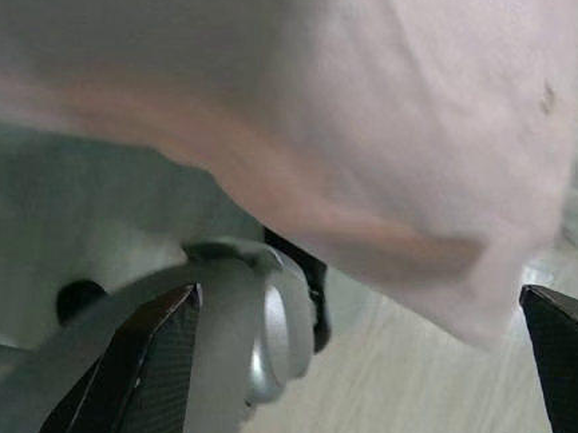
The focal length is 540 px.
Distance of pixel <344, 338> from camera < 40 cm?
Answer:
no
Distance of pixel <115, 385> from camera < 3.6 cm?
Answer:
no
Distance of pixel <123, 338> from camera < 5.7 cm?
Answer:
no
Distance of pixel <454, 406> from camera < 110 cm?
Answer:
yes
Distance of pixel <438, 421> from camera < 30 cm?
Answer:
no
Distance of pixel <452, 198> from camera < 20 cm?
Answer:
yes
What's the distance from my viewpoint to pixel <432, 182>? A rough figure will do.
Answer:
10 cm
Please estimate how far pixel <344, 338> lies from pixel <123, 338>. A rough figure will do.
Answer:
58 cm
